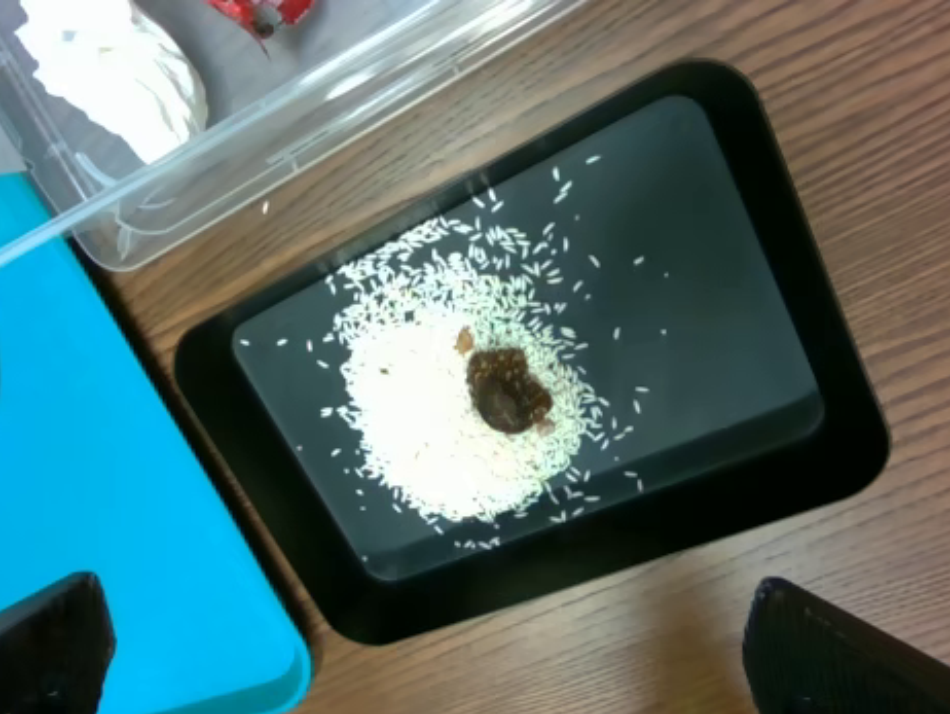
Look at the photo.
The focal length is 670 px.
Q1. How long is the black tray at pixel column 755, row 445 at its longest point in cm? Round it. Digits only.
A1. 28

